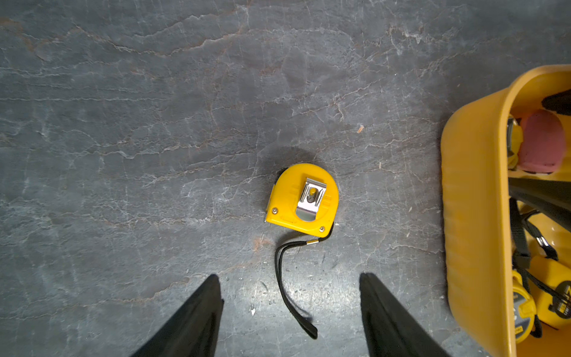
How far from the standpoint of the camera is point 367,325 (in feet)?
0.289

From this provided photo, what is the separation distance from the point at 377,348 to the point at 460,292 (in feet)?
0.567

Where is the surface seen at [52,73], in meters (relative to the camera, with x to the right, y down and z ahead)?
(-0.187, -0.079, 0.162)

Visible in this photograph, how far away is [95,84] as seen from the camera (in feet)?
0.545

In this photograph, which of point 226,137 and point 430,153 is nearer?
point 226,137

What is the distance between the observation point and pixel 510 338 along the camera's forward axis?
0.484ft

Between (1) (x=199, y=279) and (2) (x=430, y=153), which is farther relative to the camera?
(2) (x=430, y=153)

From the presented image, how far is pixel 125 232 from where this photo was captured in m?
0.172

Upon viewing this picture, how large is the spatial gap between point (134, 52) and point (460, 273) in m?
0.344

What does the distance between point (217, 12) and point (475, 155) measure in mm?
249

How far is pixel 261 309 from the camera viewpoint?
0.190 metres

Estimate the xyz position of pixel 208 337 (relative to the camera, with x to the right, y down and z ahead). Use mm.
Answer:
(-32, 61, 85)

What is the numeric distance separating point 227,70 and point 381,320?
194 mm

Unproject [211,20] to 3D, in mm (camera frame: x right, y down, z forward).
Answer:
(-65, -131, 176)

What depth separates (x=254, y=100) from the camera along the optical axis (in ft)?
0.602

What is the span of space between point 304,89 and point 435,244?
201 millimetres

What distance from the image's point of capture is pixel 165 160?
0.574 ft

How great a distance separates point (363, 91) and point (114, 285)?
27.4 cm

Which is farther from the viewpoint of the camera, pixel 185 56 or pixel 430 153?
pixel 430 153

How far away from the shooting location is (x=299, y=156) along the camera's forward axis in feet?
0.626

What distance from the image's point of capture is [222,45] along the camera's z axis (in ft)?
0.585
